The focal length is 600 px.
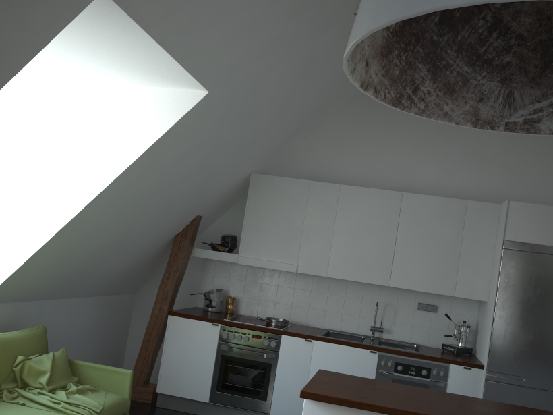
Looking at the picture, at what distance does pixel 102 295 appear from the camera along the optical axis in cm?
586

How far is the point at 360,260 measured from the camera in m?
5.66

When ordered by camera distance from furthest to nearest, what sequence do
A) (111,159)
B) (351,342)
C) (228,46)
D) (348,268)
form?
(348,268) > (351,342) > (111,159) > (228,46)

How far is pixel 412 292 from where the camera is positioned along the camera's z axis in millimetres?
5969

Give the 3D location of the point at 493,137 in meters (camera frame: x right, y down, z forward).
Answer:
(2.19, -0.70, 5.98)

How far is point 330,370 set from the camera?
5.32 metres

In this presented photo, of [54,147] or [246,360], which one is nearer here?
[54,147]

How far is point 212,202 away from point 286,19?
7.77ft

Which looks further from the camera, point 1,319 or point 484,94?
point 1,319

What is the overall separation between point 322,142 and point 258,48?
2.45 meters

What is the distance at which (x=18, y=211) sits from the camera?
4.18 m

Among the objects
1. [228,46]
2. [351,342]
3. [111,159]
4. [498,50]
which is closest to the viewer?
[498,50]

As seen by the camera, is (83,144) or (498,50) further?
(83,144)

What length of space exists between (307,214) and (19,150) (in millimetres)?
2648

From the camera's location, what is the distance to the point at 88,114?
4.15m

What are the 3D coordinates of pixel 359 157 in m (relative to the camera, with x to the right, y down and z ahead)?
(0.86, -0.52, 6.23)

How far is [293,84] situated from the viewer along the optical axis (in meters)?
4.89

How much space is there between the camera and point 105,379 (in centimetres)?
437

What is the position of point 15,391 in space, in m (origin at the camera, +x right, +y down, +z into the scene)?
(-1.69, 1.19, 3.88)

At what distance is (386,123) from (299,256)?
1.69 m

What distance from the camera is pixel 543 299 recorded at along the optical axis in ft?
16.4

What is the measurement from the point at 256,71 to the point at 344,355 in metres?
2.63

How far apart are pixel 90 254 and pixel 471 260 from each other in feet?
11.0
